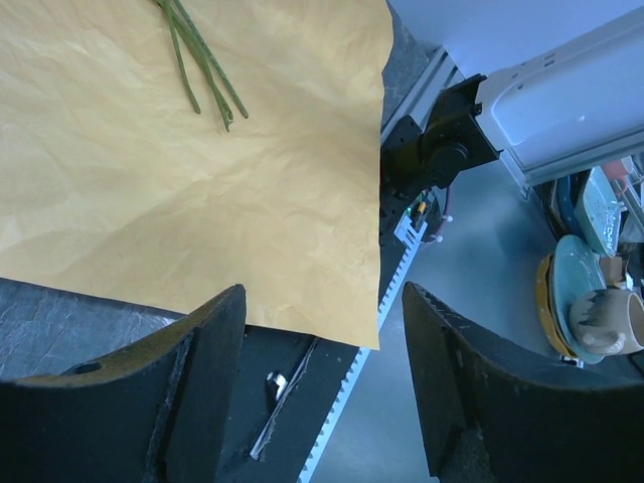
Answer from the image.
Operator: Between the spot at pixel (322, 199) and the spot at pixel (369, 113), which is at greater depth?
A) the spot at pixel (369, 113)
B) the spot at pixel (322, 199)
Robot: A
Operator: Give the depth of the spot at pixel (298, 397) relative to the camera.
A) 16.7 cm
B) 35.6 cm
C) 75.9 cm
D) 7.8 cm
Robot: B
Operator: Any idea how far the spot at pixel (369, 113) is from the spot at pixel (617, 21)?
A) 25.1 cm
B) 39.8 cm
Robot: A
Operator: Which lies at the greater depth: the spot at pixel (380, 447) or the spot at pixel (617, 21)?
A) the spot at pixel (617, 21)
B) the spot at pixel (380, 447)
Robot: B
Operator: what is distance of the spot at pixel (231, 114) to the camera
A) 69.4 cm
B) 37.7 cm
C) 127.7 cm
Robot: B
